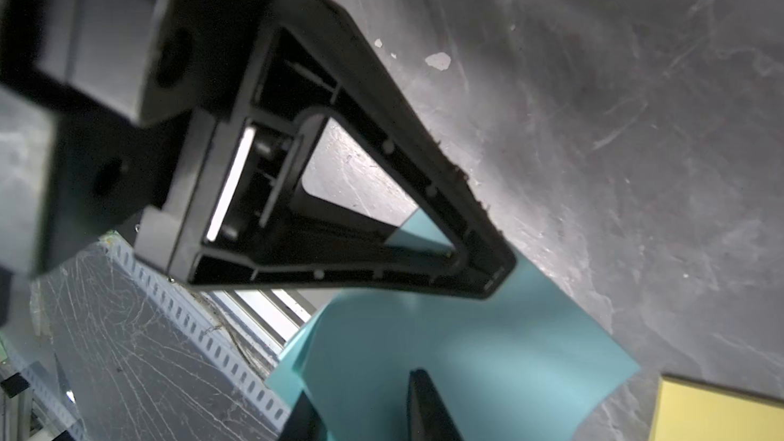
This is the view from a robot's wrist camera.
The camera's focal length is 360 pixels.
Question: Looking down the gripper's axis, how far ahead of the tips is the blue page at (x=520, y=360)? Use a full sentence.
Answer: Projected onto the approach axis, the distance from the fingertips to the blue page at (x=520, y=360) comes to 8 millimeters.

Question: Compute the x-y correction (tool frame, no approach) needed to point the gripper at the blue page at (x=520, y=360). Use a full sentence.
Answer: Relative to where the gripper currently aims, the blue page at (x=520, y=360) lies 45 millimeters right and 1 millimeter up.

